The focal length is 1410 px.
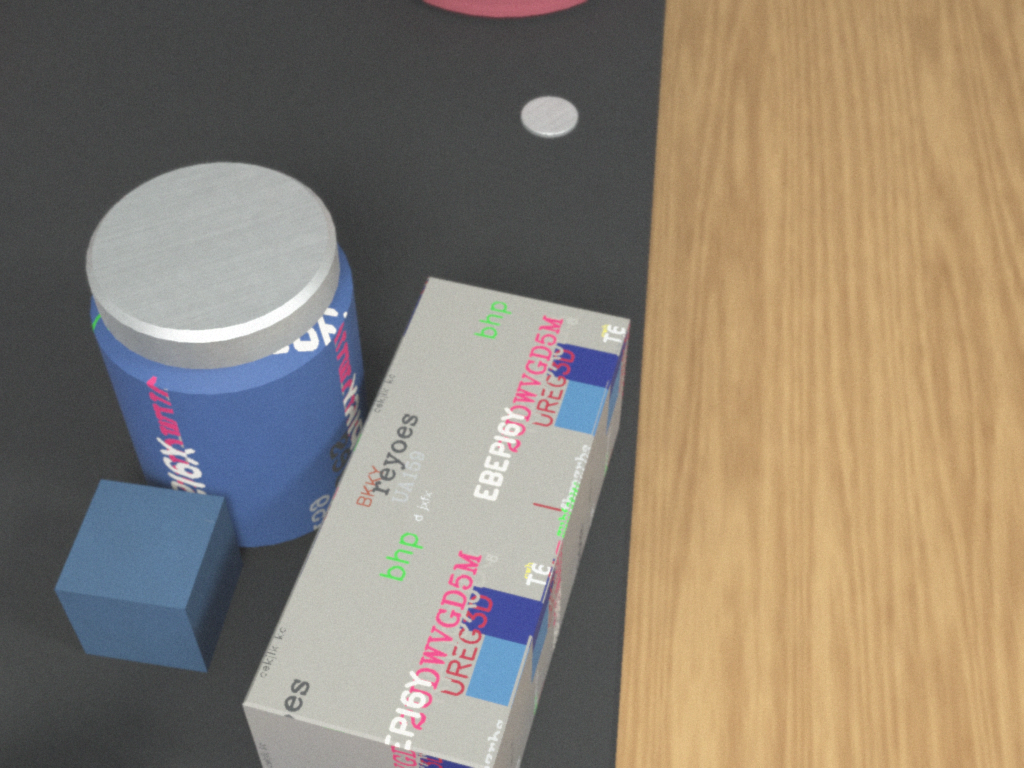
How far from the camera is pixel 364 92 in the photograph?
22.66 inches

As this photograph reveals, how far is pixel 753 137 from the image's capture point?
1624 mm

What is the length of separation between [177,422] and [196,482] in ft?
0.09

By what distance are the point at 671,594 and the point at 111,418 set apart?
0.84 metres

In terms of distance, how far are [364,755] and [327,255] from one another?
0.428ft

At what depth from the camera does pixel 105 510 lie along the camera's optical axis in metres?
0.41

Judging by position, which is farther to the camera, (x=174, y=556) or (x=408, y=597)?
(x=174, y=556)

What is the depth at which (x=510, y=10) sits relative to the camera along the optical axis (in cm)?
59.8

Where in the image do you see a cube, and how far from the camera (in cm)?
[151,575], 39.1 cm

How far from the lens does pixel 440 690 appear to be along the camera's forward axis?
1.146 ft

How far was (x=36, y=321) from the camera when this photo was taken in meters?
0.50

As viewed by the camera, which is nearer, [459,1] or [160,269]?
[160,269]

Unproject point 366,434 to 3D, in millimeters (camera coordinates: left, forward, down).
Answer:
(41, 398, 14)

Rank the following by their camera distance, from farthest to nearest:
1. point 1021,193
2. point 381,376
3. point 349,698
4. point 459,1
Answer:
1. point 1021,193
2. point 459,1
3. point 381,376
4. point 349,698

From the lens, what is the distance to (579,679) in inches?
16.25

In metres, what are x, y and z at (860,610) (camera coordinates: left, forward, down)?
(-0.306, 1.241, 0.199)

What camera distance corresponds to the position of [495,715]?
1.133 feet

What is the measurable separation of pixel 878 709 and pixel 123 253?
953 millimetres
